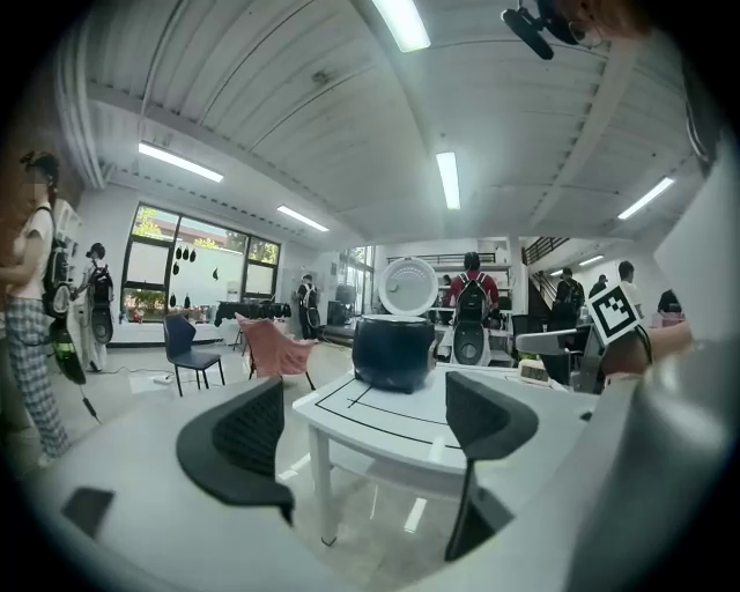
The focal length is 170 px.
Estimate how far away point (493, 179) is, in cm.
193.9
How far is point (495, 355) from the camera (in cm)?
274.8
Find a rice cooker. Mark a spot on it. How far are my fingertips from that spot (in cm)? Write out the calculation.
Where the fingertips would meet: at (380, 372), depth ≈ 11.0 cm
Rice cooker: at (394, 346), depth ≈ 48.7 cm
Forward = object depth − fingertip depth = 48.7 − 11.0 = 37.7 cm
Right of the fingertips ≈ 6.8 cm
Down from the fingertips ≈ 10.3 cm
Distance = √(forward² + right² + down²) = √(37.7² + 6.8² + 10.3²) = 39.7 cm
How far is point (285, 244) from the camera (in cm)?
423.5
